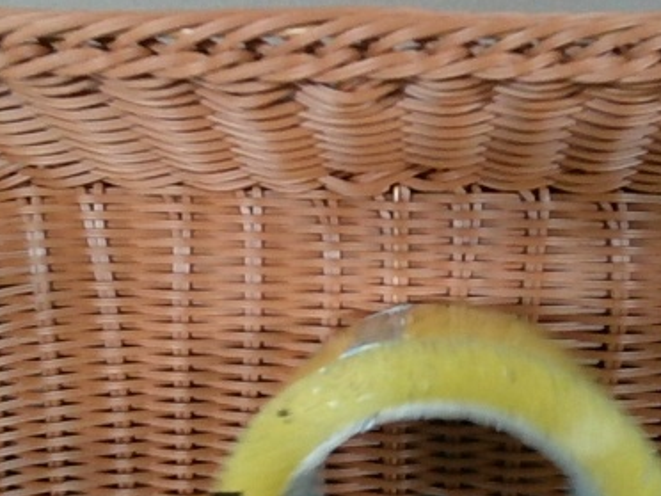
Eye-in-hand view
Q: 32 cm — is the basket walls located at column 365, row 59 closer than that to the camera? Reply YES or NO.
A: YES.
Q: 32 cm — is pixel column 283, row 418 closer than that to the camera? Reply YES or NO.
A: YES.
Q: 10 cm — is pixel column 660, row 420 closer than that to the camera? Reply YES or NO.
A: NO.
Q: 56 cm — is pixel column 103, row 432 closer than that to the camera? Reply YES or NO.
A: YES.
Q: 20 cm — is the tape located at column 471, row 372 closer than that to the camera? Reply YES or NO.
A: YES.
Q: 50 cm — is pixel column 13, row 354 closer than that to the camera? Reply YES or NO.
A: YES.
